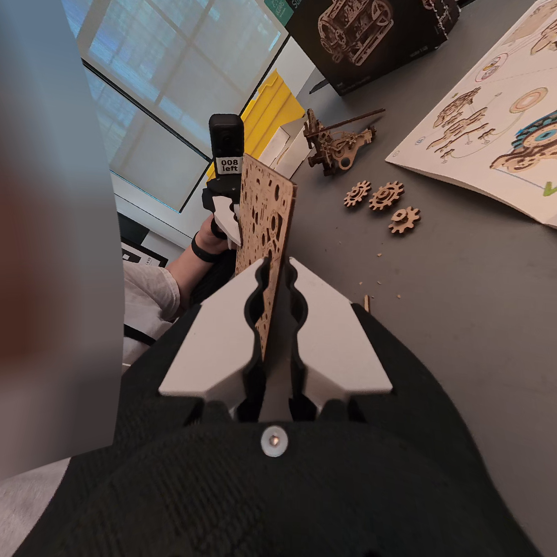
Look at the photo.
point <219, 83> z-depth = 2.446 metres
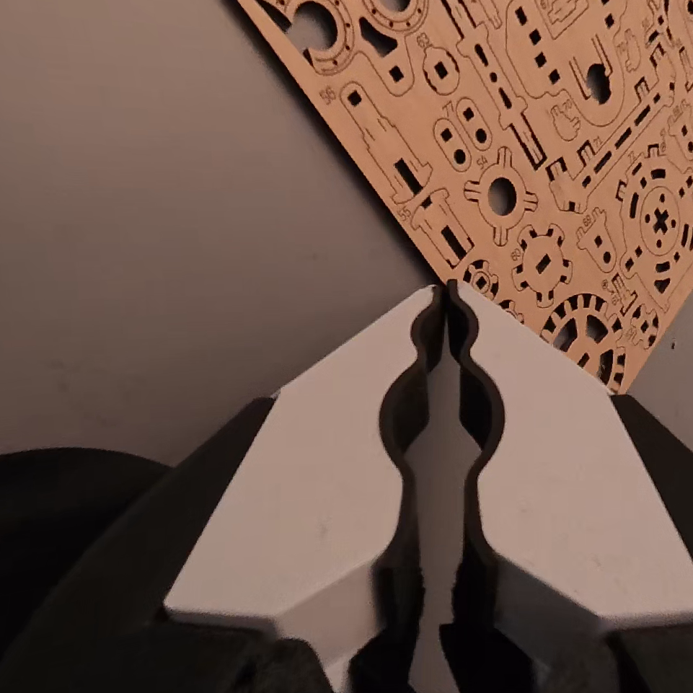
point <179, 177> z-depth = 0.124 metres
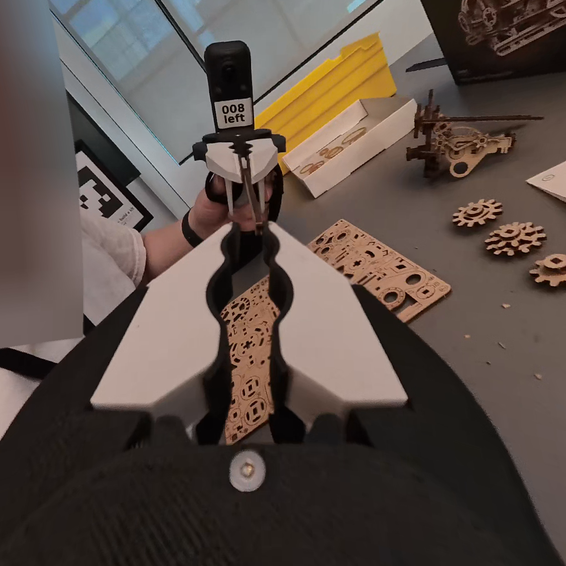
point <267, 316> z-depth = 0.303 metres
